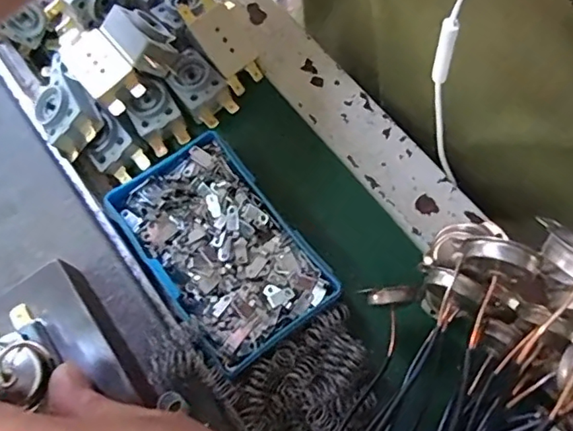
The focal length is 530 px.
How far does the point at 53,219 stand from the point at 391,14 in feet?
0.680

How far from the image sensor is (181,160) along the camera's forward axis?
0.285m

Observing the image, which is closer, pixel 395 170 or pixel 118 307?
pixel 118 307

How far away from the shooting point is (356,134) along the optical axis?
30.8 cm

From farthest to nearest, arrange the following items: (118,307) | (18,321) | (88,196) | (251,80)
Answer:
(251,80)
(88,196)
(118,307)
(18,321)

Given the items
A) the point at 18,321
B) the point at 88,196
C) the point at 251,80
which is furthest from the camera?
the point at 251,80

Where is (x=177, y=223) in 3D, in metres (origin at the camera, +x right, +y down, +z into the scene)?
(-0.058, 0.004, 0.280)

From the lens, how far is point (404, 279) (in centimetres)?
27.7

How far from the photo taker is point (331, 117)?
0.313 m

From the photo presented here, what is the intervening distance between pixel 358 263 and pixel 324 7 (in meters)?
0.196

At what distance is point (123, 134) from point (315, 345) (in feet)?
0.515

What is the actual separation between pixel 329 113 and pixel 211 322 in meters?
0.142

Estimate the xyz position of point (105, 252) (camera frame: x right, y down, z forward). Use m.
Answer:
(-0.089, 0.018, 0.260)

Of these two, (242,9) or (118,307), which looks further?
(242,9)

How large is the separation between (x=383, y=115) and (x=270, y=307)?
134 mm

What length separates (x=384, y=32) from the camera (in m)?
0.293

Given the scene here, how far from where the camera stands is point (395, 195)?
0.295 metres

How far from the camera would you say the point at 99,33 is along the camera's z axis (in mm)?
295

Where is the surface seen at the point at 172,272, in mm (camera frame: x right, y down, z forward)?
(-59, 29, 270)

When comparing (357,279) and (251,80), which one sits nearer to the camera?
(357,279)

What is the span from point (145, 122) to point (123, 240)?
0.073 metres

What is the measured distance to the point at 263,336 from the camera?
0.829 feet

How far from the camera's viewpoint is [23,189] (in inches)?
10.76
